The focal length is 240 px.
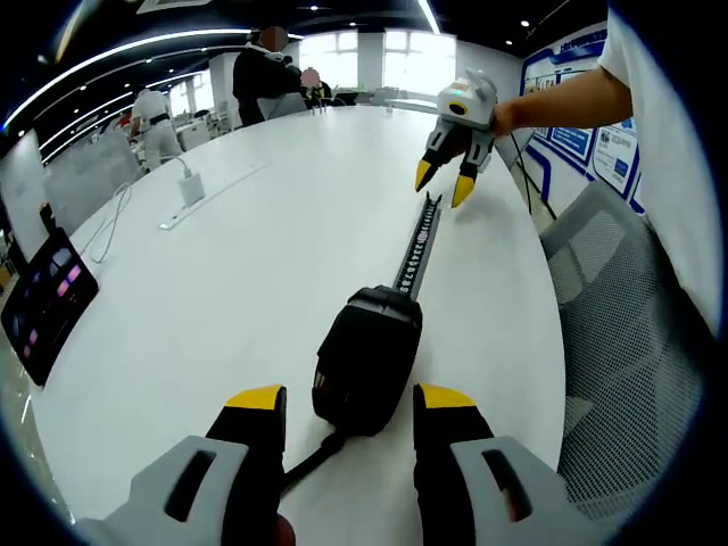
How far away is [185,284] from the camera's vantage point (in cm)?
23.3

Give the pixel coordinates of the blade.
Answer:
(418, 243)

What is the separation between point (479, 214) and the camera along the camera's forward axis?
1.178 feet

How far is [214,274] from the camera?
24.6cm

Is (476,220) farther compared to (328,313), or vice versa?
(476,220)

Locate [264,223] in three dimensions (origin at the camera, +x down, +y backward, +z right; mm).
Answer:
(-76, -318, -133)

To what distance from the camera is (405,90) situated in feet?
12.974

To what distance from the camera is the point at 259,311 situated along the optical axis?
0.706ft

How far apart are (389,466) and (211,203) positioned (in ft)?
1.529

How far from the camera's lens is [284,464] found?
122 mm

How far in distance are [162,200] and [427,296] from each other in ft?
1.935

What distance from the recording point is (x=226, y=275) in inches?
9.66

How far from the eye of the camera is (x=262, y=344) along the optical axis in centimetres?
19.1

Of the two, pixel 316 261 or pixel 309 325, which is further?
pixel 316 261

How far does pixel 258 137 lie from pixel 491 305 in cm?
94.2

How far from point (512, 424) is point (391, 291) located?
0.158 metres

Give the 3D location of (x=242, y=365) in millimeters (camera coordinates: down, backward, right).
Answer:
(74, -175, -97)

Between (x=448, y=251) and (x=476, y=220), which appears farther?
(x=476, y=220)
